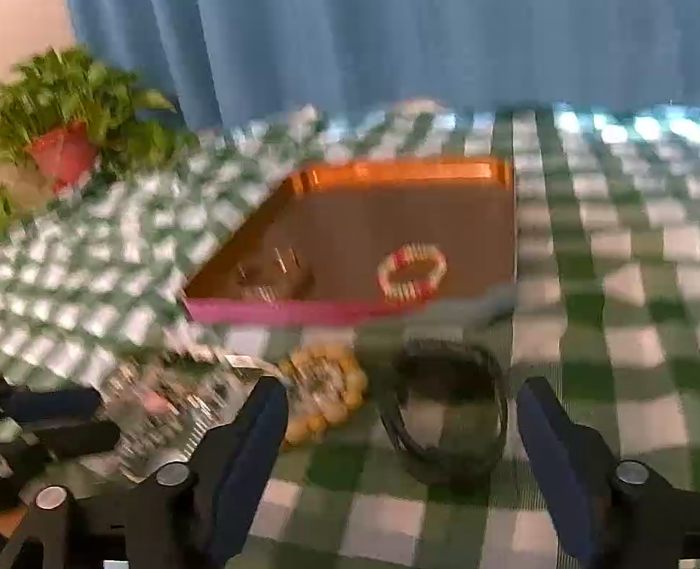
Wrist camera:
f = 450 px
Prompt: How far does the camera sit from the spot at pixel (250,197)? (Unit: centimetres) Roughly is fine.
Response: About 49 cm.

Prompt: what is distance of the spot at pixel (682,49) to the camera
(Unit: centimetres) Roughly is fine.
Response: Depth: 38 cm.

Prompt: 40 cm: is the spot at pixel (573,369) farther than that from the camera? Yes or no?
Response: No

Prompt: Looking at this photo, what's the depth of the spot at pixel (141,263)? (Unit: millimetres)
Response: Somewhere near 430 mm.

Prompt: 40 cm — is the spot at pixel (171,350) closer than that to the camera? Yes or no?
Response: Yes

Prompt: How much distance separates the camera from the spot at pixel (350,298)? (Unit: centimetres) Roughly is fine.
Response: Looks like 31 cm.

